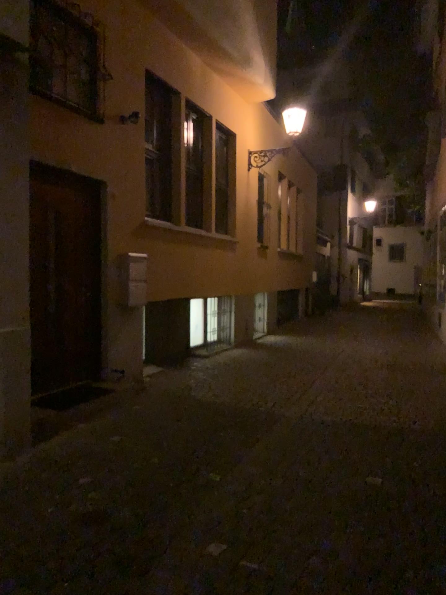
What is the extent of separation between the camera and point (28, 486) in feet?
11.0

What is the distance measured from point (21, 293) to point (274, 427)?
2622 millimetres

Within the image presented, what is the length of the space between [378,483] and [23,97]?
3.84 m

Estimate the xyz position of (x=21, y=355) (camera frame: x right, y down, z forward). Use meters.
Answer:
(-1.57, 0.50, 3.89)

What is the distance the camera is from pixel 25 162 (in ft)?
12.8

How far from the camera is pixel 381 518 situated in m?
3.08

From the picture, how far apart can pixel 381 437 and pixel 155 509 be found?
7.62 feet

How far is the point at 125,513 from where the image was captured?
309 cm

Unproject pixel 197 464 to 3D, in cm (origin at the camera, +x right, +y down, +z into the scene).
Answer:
(-19, 136, 389)

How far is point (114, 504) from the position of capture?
10.5ft

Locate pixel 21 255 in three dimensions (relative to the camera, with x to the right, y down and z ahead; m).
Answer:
(-1.58, -0.28, 3.91)

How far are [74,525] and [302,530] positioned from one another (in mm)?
1341

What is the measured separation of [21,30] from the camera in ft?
12.7

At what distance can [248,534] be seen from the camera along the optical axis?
9.53ft

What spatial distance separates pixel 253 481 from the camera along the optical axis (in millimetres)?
3627

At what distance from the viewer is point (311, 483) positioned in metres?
3.58
